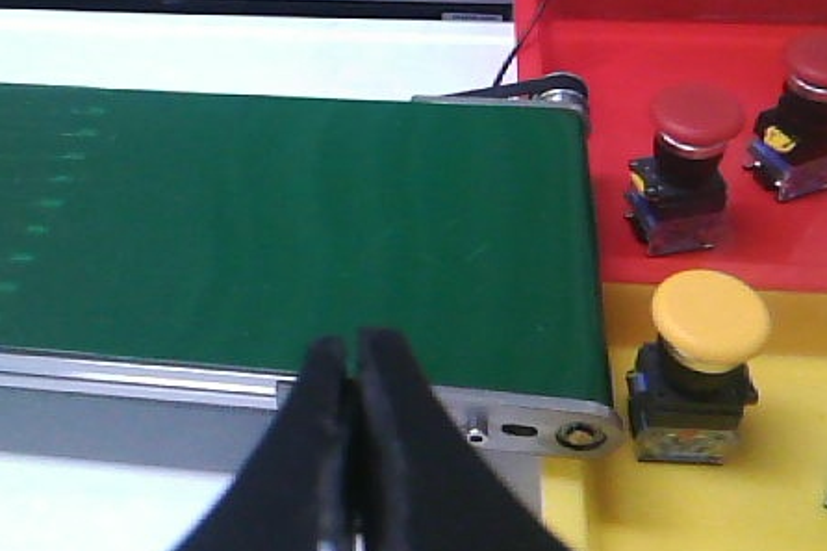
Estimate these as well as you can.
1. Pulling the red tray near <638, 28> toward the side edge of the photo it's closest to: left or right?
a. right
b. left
a
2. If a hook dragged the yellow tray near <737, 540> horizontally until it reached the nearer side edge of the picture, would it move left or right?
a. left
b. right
b
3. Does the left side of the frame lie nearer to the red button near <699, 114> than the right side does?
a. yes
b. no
b
